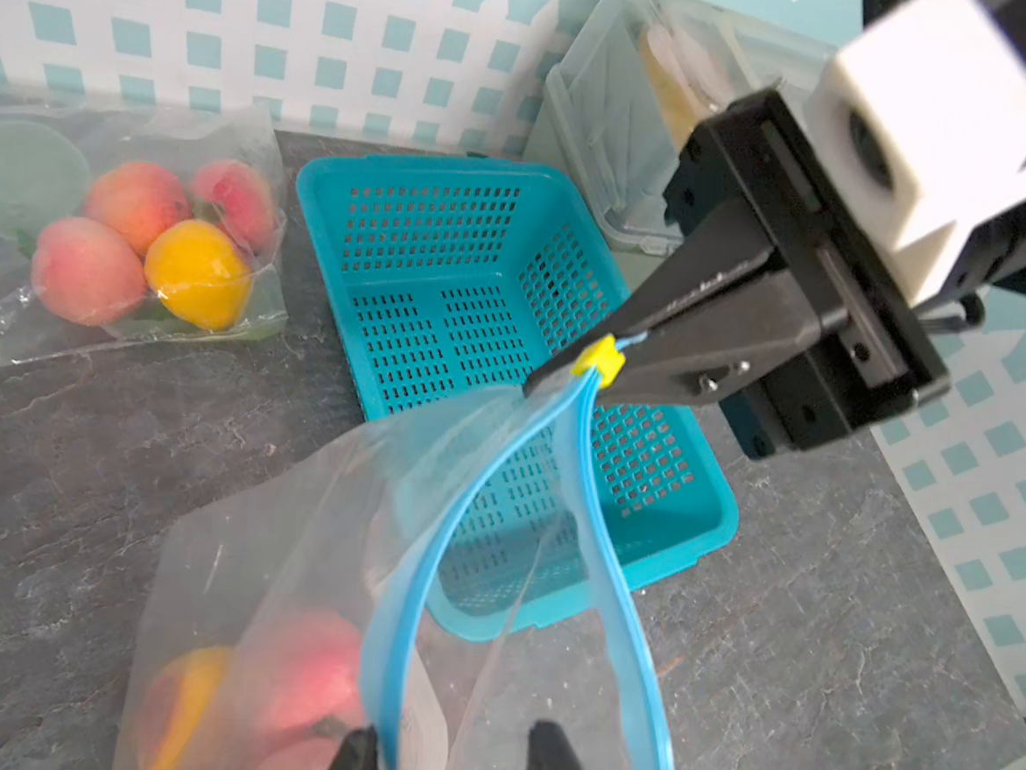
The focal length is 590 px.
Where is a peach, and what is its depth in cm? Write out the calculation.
Location: (84, 269)
Endpoints: (48, 309), (121, 237)
Size in pixels = √((121 − 48)² + (309 − 237)²) = 103 px
True size ≈ 6.7 cm
Depth = focal length × true size / size in pixels = 590 × 6.7 / 103 = 38.4 cm
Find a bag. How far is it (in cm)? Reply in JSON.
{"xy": [8, 229], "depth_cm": 44.6}
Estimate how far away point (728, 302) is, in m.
0.17
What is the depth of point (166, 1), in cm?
51.0
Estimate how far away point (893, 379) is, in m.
0.17
